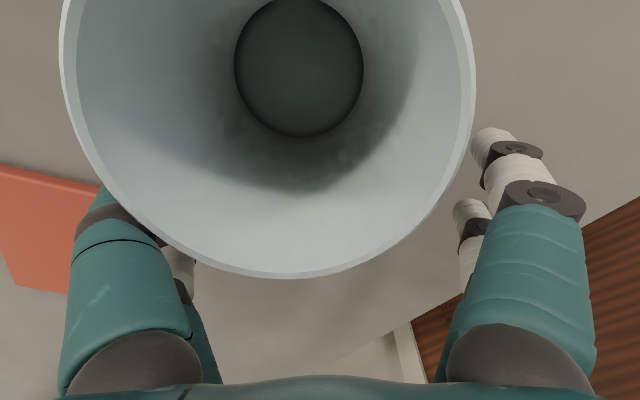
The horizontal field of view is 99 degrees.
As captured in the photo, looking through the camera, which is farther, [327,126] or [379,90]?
[327,126]

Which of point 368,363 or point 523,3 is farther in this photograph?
point 368,363

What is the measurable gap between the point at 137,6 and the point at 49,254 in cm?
27.0

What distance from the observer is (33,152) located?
0.647 feet

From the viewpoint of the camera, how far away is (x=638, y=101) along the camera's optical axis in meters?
0.17

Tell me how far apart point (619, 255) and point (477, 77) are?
0.85m

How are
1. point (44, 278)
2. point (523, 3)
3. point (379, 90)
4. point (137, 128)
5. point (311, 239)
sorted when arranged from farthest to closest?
point (44, 278)
point (523, 3)
point (379, 90)
point (311, 239)
point (137, 128)

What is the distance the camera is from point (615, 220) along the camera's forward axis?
72.8 centimetres

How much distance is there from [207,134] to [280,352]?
30.2 centimetres

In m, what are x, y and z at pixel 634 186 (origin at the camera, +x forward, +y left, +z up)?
(0.206, -0.234, 0.010)

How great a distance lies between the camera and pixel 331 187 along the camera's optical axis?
0.401ft

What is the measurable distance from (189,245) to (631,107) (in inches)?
10.41

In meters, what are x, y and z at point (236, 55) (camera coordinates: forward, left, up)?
(0.153, 0.046, 0.080)

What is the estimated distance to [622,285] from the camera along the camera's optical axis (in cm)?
64.4

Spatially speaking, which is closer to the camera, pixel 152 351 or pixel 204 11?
pixel 152 351

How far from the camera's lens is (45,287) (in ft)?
0.84

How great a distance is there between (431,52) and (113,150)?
82 millimetres

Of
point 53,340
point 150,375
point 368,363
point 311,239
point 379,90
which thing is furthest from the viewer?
point 368,363

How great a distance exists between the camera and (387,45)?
10.0 cm

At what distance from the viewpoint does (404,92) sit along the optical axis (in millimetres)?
96

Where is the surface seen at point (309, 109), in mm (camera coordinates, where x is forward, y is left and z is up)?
(169, 6, 55)

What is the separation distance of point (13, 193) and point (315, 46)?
0.24 meters

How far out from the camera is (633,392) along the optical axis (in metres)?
0.54
